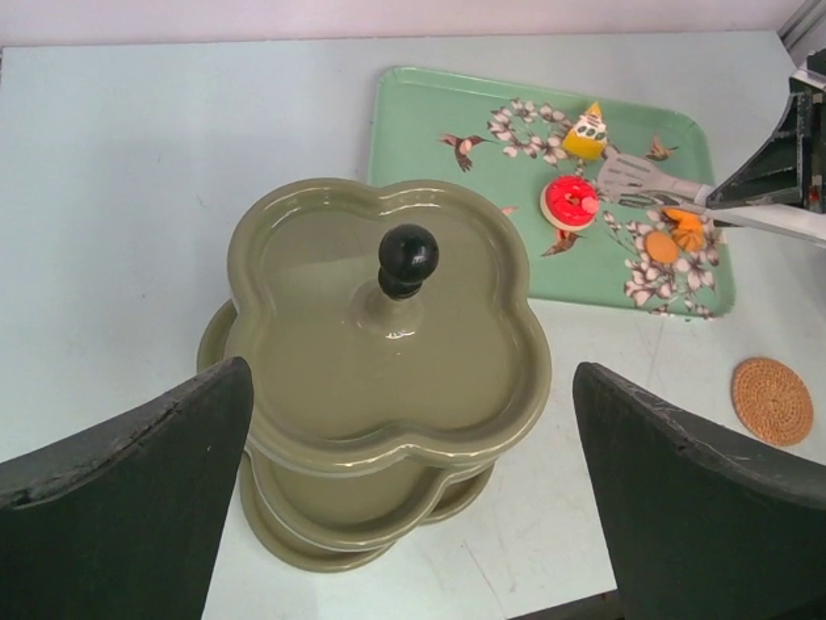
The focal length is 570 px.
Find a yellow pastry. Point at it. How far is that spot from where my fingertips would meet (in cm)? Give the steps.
Where the fingertips would meet: at (406, 373), depth ≈ 14.9 cm
Yellow pastry: at (586, 130), depth ≈ 70.6 cm
Ahead = object depth − fingertip depth = 70.6 − 14.9 = 55.7 cm
Right of the fingertips ≈ 21.6 cm
Down from the fingertips ≈ -23.7 cm
Straight-line distance = √(ahead² + right² + down²) = √(55.7² + 21.6² + (-23.7)²) = 64.3 cm
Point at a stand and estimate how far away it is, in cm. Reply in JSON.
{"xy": [302, 317], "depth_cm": 31.6}
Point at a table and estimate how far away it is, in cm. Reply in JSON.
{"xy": [118, 188], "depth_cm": 60.8}
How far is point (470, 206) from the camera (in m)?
0.366
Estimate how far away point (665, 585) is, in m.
0.097
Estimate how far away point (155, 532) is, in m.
0.094
